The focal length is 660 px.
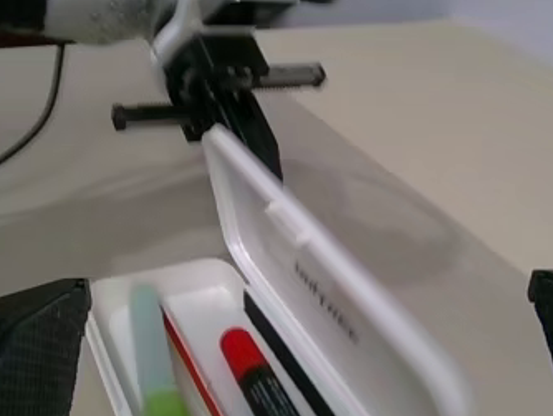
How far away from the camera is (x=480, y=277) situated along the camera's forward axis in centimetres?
43.2

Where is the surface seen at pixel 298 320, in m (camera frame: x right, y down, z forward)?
(0.011, 0.057, 0.329)

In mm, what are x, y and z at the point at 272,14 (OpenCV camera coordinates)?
(-2, -99, 340)

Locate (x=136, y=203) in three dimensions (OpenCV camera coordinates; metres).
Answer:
(-0.096, -0.003, 0.446)

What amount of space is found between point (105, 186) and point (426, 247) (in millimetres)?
228

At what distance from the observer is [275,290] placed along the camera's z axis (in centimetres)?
34.7

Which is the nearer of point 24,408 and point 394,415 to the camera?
point 24,408

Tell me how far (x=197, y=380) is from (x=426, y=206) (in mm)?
266

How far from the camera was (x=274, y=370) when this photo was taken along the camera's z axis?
12.64 inches

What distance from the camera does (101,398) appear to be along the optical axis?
308 mm

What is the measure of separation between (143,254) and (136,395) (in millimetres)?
117

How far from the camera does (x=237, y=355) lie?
309 millimetres

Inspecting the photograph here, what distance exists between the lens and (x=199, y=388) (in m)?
0.303

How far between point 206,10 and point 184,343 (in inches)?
6.61

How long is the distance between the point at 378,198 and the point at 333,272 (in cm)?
24.3

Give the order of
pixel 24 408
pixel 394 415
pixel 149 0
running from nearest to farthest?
pixel 24 408, pixel 394 415, pixel 149 0

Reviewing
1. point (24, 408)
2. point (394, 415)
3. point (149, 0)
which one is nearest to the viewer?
point (24, 408)

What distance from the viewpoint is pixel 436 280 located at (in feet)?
1.386

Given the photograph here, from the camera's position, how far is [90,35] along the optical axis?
362 mm

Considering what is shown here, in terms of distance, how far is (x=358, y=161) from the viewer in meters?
0.556

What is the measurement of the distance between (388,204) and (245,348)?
22.3 centimetres
